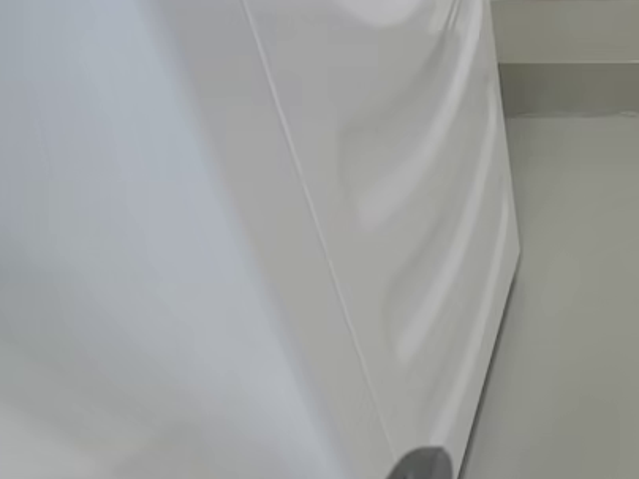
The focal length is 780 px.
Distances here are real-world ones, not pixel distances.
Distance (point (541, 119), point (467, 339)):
0.457 m.
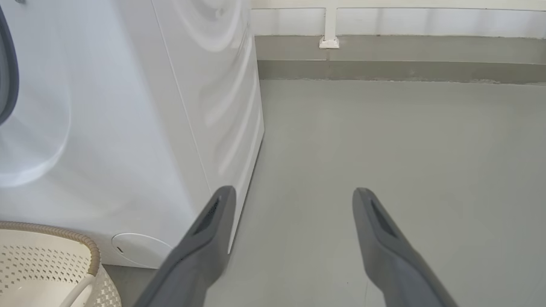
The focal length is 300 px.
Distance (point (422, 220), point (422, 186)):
0.084 m.
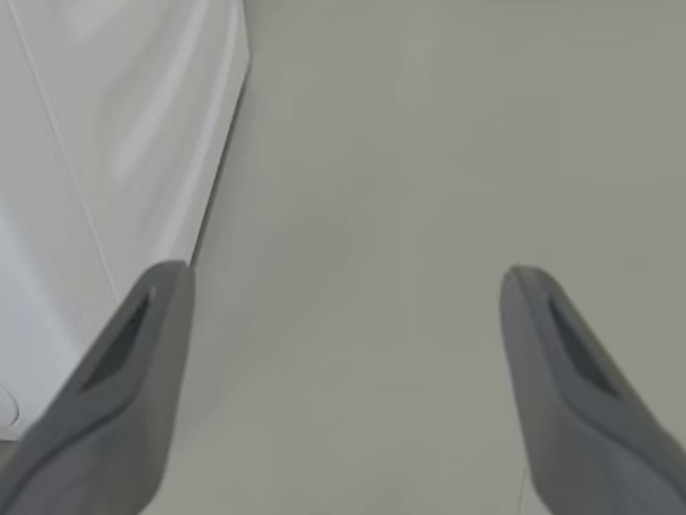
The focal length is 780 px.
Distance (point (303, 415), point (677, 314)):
0.249 m.
